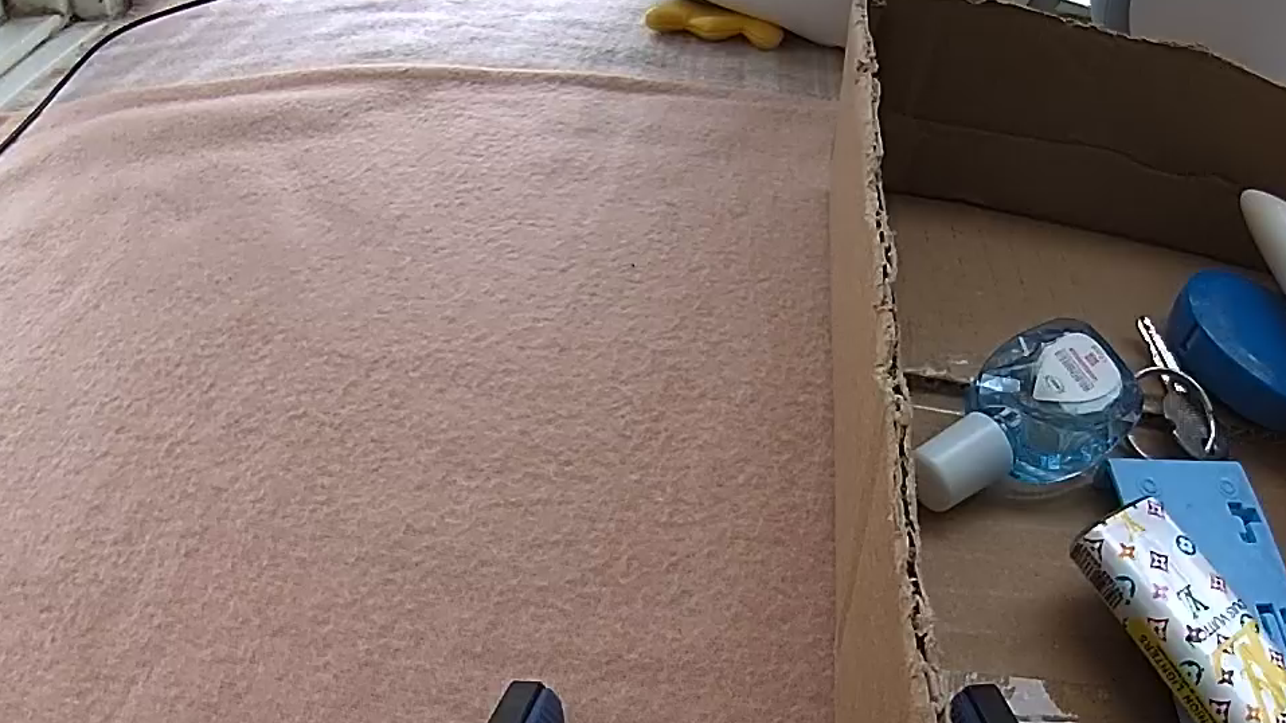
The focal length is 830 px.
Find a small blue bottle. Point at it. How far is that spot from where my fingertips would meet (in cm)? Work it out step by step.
Where the fingertips would meet: pixel (749, 694), depth: about 13.1 cm
Small blue bottle: pixel (1056, 397), depth: about 15.3 cm
Ahead = object depth - fingertip depth = 15.3 - 13.1 = 2.2 cm
Right of the fingertips: about 6.0 cm
Down from the fingertips: about -5.1 cm
Distance = sqrt(ahead^2 + right^2 + down^2) = sqrt(2.2^2 + 6.0^2 + (-5.1)^2) = 8.2 cm
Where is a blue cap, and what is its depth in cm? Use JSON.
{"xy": [1235, 336], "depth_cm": 17.4}
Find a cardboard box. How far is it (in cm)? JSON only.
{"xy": [1027, 167], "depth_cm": 21.5}
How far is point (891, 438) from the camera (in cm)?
8.6
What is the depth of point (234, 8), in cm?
31.3
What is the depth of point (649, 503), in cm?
15.3
